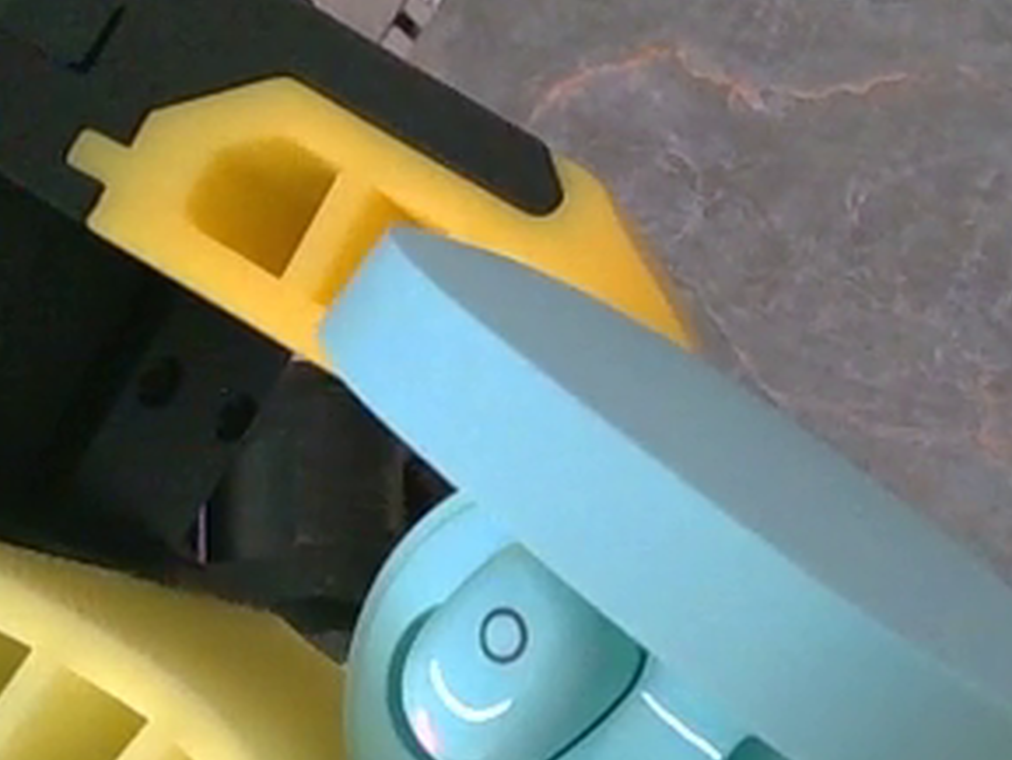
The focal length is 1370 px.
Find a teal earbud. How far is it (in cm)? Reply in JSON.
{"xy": [516, 663], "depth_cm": 10.2}
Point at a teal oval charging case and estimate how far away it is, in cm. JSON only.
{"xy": [719, 663], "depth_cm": 7.2}
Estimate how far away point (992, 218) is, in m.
0.43
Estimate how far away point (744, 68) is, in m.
0.51
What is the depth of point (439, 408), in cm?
7.8
